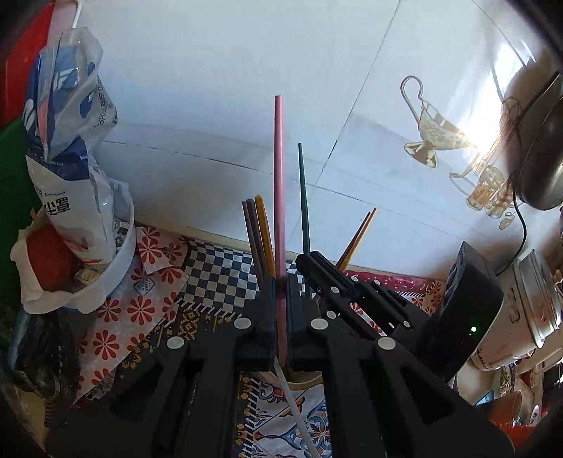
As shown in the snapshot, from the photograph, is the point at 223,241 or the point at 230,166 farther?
the point at 223,241

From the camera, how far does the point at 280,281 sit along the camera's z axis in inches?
4.51

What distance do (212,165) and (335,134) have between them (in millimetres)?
138

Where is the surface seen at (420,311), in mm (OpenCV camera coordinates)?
(128, 78, 159)

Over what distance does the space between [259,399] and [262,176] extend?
282 millimetres

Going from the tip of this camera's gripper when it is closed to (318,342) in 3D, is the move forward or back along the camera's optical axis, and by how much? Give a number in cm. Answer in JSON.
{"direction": "back", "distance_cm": 6.0}

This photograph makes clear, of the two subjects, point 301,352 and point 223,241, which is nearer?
point 301,352

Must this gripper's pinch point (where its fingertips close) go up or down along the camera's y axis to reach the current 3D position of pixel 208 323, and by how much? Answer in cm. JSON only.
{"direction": "down", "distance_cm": 10.0}

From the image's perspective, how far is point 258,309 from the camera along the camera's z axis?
0.091 m

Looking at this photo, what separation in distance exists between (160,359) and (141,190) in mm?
274

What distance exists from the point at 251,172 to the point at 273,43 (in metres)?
0.140

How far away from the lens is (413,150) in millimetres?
192

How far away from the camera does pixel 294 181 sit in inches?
9.44

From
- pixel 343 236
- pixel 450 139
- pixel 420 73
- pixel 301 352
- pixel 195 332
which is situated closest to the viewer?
pixel 301 352

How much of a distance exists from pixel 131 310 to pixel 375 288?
29.7 centimetres

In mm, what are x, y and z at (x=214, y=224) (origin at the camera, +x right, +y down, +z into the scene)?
(-98, -3, 301)

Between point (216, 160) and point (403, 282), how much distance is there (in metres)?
0.389

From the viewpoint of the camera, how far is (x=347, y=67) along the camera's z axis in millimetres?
142

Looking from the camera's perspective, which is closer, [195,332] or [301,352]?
[301,352]

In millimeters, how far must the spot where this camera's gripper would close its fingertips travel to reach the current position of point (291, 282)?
23

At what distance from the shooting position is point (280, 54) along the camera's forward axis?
140 mm

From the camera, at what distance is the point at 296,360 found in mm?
64

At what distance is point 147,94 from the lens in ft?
0.528

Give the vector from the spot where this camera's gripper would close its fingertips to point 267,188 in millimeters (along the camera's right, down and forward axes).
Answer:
(-17, -79, 119)

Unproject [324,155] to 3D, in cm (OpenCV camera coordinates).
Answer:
(4.4, -7.3, 21.3)

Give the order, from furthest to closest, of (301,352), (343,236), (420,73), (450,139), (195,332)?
(343,236)
(195,332)
(450,139)
(420,73)
(301,352)

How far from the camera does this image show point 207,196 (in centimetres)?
26.3
